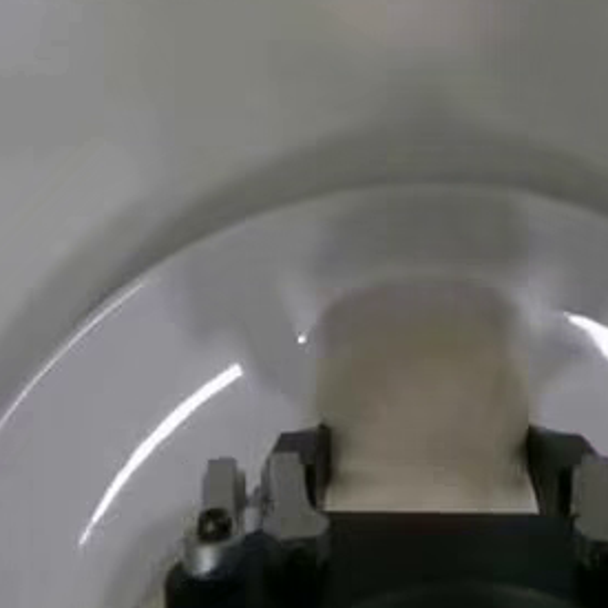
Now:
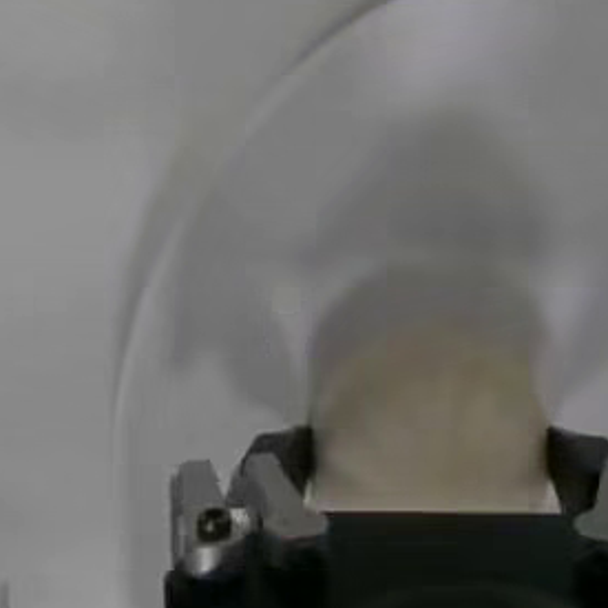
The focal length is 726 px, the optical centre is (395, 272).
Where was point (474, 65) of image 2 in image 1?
[258, 295]
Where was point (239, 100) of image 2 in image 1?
[29, 336]
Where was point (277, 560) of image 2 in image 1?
on the gripper
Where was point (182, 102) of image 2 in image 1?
out of view
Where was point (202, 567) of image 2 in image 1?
on the gripper
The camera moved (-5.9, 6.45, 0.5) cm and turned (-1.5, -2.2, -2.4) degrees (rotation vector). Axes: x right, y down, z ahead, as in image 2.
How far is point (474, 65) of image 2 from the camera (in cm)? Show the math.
Same point in image 1: (258, 295)
Lens distortion: small
With the camera's turn undone = (258, 295) rotated by (1.5, 2.2, 2.4) degrees = (286, 271)
Disparity in y = 271 - 65 = 206 px
Pixels from centre = 271 - 272 = -1 px
Depth = (focal length * move down - pixels from centre * move ahead) / disparity = (726 * 6.45 - (-1) * 0.5) / 206 = (4682.7 - (-0.5)) / 206 = 4683.2 / 206 = 22.7 cm
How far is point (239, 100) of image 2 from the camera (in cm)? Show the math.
Same point in image 1: (29, 336)
Lens distortion: small
With the camera's turn undone = (29, 336) rotated by (1.5, 2.2, 2.4) degrees = (62, 301)
Disparity in y = 301 - 100 = 201 px
Pixels from centre = 301 - 272 = 29 px
Depth = (focal length * move down - pixels from centre * move ahead) / disparity = (726 * 6.45 - 29 * 0.5) / 201 = (4682.7 - 14.5) / 201 = 4668.2 / 201 = 23.2 cm
